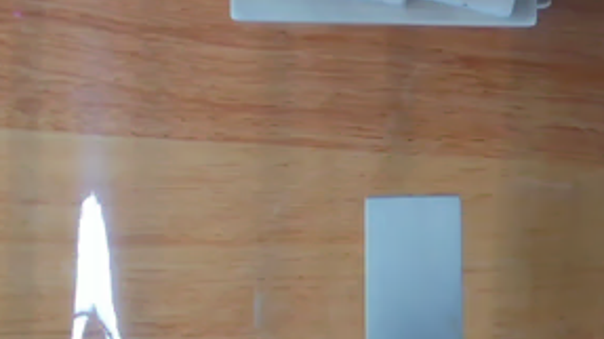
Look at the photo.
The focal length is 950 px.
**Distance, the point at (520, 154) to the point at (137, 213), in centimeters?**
12.5 cm

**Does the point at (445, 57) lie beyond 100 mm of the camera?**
yes

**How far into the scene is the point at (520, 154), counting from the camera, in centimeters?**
30.0 cm

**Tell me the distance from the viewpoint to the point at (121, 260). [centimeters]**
32.0 cm

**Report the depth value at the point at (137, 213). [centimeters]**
31.8 cm

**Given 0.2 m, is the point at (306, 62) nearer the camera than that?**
no

